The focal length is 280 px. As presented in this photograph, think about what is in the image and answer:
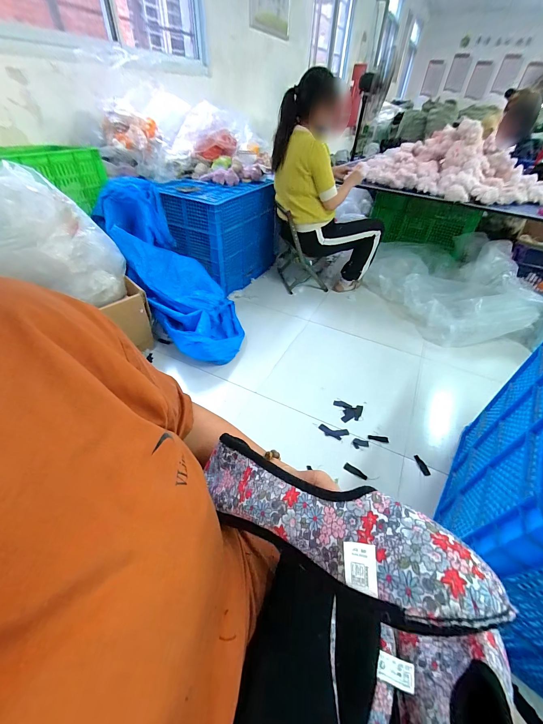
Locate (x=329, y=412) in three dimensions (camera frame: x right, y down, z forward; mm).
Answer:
(227, 199, 1121)

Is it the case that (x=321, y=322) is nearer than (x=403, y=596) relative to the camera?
No

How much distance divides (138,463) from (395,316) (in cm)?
163.3

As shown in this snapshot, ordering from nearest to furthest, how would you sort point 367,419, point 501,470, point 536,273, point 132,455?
1. point 132,455
2. point 501,470
3. point 367,419
4. point 536,273

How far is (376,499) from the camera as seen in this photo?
0.221 meters

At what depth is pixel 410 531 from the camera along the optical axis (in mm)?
197

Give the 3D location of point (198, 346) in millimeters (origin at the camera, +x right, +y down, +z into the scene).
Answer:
(-301, -65, 1179)

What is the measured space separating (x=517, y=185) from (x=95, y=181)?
2167 mm

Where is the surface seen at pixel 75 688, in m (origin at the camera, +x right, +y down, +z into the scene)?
(-0.096, 0.160, 0.140)

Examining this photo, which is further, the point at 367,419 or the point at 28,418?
the point at 367,419

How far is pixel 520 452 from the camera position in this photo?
0.581 metres

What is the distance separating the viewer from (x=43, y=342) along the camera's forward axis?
180 mm

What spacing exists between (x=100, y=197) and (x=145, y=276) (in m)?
0.473

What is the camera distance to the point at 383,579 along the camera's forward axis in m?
0.183

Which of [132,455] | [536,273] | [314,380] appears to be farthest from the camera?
[536,273]

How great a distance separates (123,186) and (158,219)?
254 millimetres

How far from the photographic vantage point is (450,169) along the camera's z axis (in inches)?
59.26

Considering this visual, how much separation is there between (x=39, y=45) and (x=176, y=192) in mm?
1403

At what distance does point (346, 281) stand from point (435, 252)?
26.68 inches

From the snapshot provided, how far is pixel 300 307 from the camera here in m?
1.625

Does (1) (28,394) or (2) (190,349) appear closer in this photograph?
(1) (28,394)

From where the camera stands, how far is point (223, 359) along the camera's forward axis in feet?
4.005

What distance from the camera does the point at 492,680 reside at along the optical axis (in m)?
0.236
